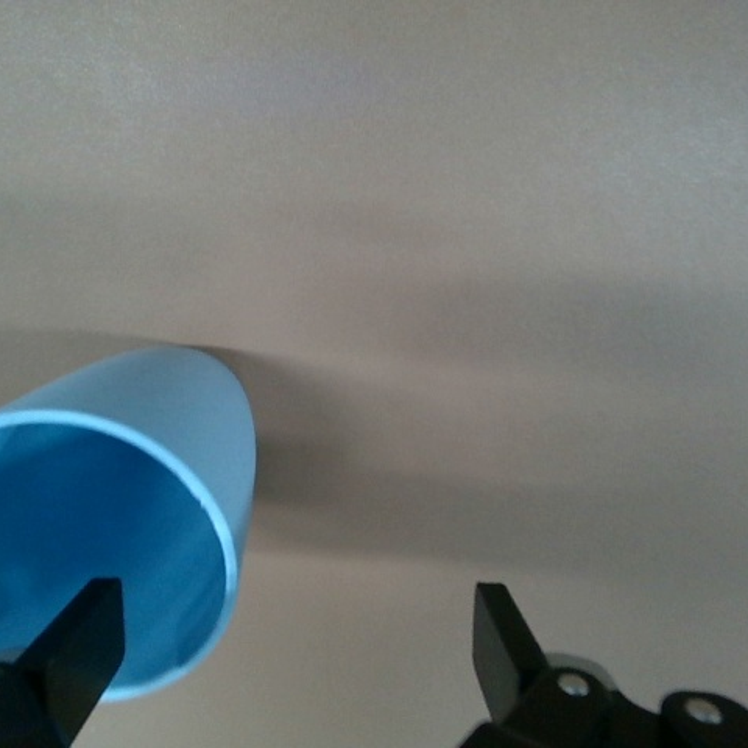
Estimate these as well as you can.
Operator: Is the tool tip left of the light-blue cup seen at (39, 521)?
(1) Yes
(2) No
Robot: (2) No
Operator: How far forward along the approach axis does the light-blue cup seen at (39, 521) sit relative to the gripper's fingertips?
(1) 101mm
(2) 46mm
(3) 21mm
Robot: (3) 21mm
